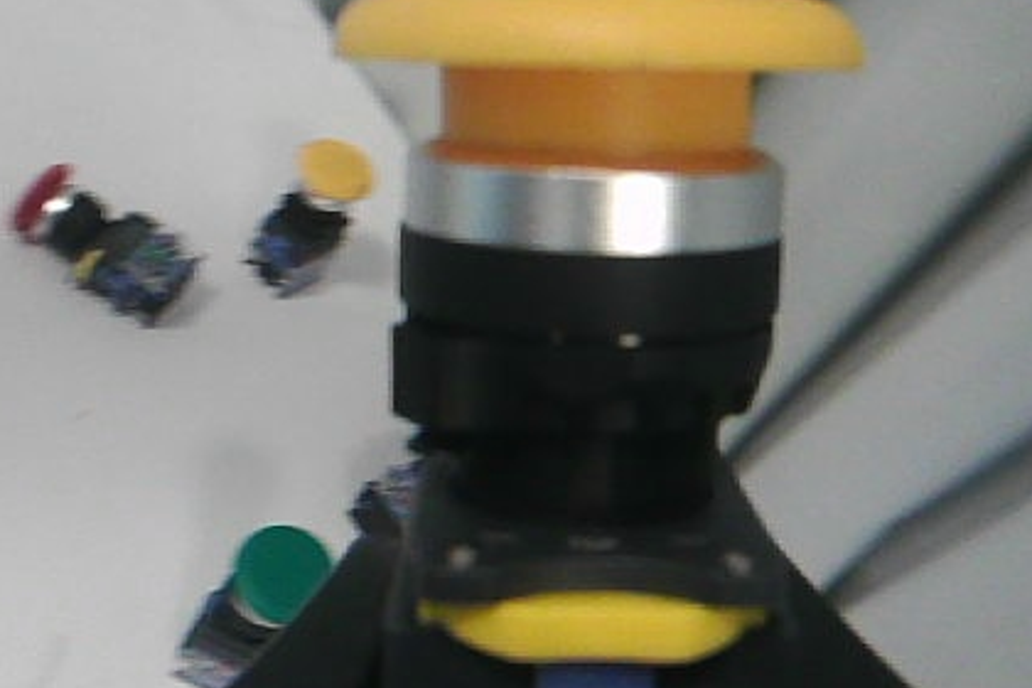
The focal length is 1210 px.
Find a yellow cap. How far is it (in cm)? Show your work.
Location: (335, 170)
Edges: (301, 169), (372, 169)
Span in pixels = 372 − 301 = 71 px
Actual span ≈ 3.4 cm
Depth = focal length × actual span ÷ span in pixels = 1210 × 3.4 ÷ 71 = 57.9 cm
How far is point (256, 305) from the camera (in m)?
0.598
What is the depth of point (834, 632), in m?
0.099
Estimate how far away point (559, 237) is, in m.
0.087
